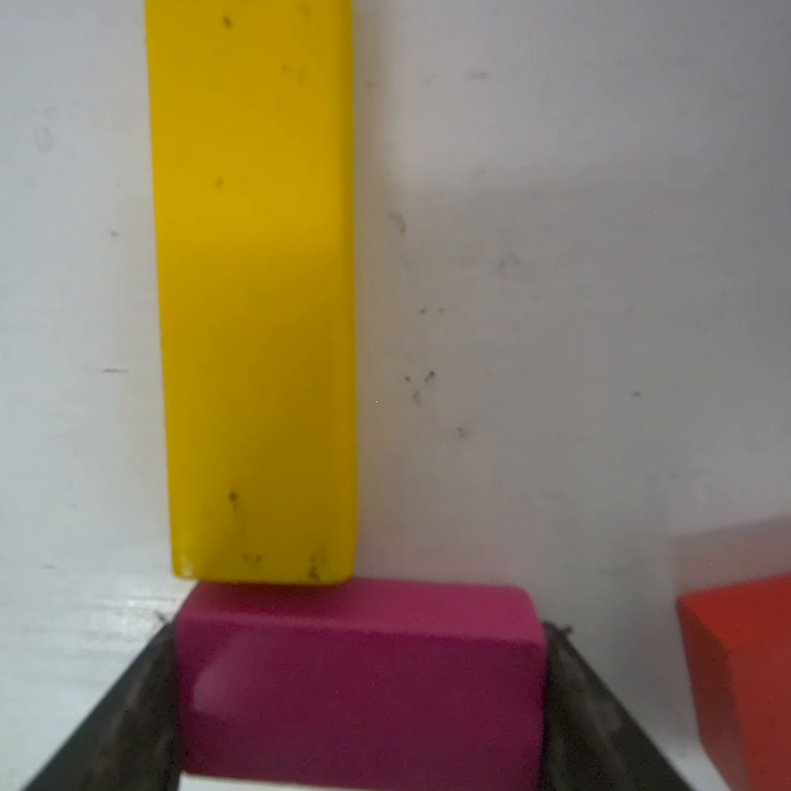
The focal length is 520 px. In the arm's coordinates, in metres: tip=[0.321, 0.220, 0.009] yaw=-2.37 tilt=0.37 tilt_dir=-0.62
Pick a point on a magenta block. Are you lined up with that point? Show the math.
Magenta block: pixel (369, 685)
Going straight down, the gripper lands at: (373, 657)
Gap right in the image ≈ -0.001 m
Gap up in the image ≈ 0.005 m (measured in the arm's xy plane; from this camera angle, the point appears below the landing spot)
Image right, in the arm's axes = (cos(yaw), sin(yaw)) = (cos(-2.37), sin(-2.37)) = (-0.717, -0.697)
Image up, in the arm's axes = (-sin(yaw), cos(yaw)) = (0.697, -0.717)
Move = gap right · image right + gap up · image up = -0.001 · (-0.717, -0.697) + 0.005 · (0.697, -0.717) = (0.004, -0.003) m
Goal = tip + move = (0.321, 0.220) + (0.004, -0.003) = (0.325, 0.217) m
Length of the move = √(0.004² + (-0.003)²) = 0.005 m
Lined up (within 0.02 m)? 0.005 < 0.02, so yes
